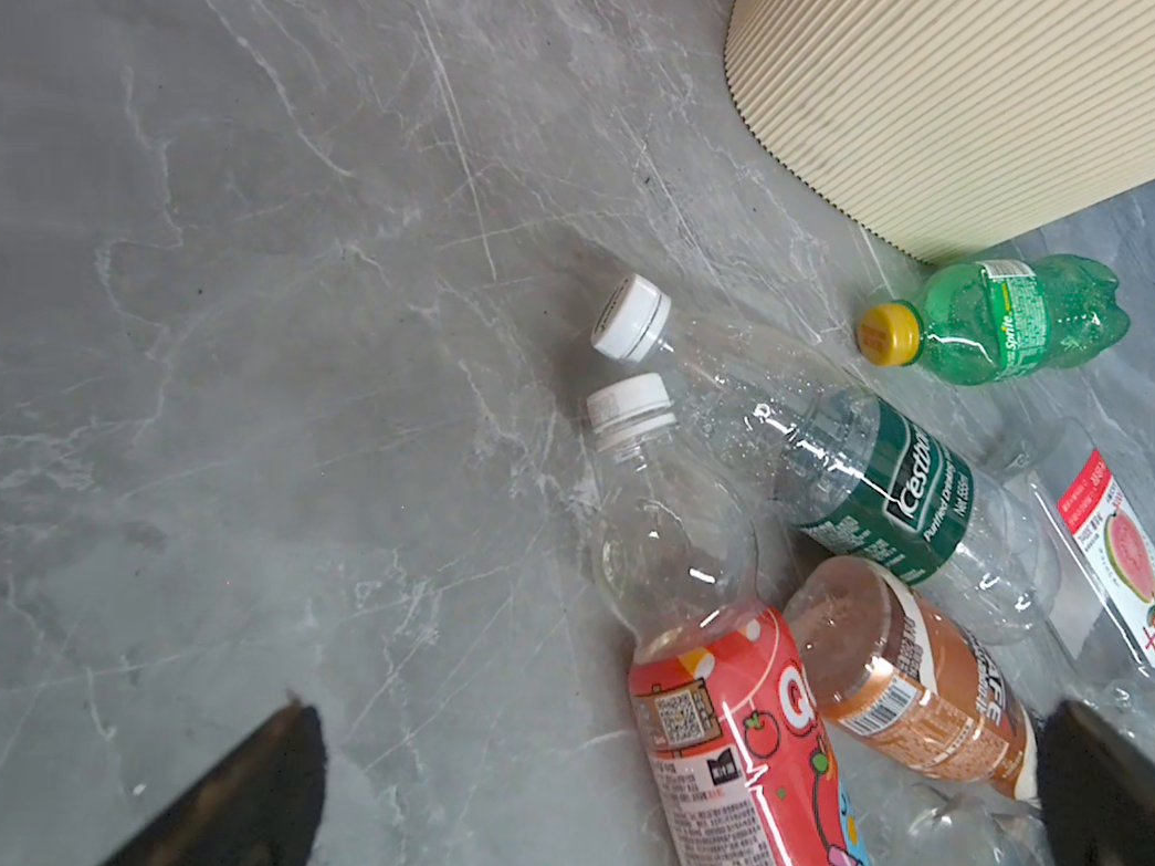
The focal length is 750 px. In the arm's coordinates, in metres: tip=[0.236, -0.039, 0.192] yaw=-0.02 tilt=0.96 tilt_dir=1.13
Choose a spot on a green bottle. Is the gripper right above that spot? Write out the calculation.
Green bottle: pixel (1001, 315)
Where the gripper would land: (391, 691)
Offset right in the picture: about 0.268 m
Offset up in the picture: about 0.156 m
Picture right, in the arm's axes = (cos(yaw), sin(yaw)) = (cos(-0.02), sin(-0.02)) = (1.000, -0.020)
Picture up, in the arm's axes = (-sin(yaw), cos(yaw)) = (0.020, 1.000)
Move = offset right * picture right + offset up * picture up = 0.268 * (1.000, -0.020) + 0.156 * (0.020, 1.000) = (0.271, 0.151) m
Goal = tip + move = (0.236, -0.039) + (0.271, 0.151) = (0.507, 0.112) m
Distance to move = sqrt(0.271^2 + 0.151^2) = 0.310 m
Lined up (within 0.02 m)? 0.310 >= 0.02, so no
